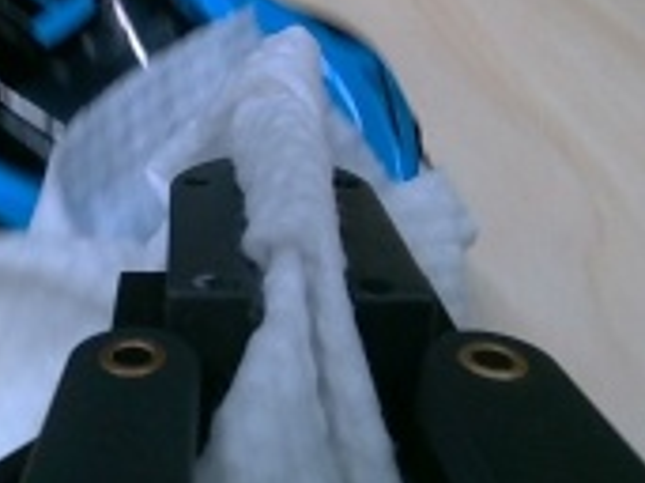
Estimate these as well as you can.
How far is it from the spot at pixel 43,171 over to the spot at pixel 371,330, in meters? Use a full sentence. The spot at pixel 371,330 lies at a distance from the spot at pixel 43,171 of about 0.057 m.
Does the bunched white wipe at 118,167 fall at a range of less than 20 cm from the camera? yep
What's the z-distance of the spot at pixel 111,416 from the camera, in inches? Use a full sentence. The spot at pixel 111,416 is at a depth of 2.4 in.
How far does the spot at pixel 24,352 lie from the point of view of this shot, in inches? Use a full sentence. The distance between the lens and the spot at pixel 24,352 is 3.9 in.
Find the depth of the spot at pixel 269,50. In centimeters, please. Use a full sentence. From the viewpoint of this photo, the spot at pixel 269,50 is 11.1 cm away.
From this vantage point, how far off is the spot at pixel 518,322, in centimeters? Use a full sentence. In camera coordinates, the spot at pixel 518,322 has a depth of 14.0 cm.
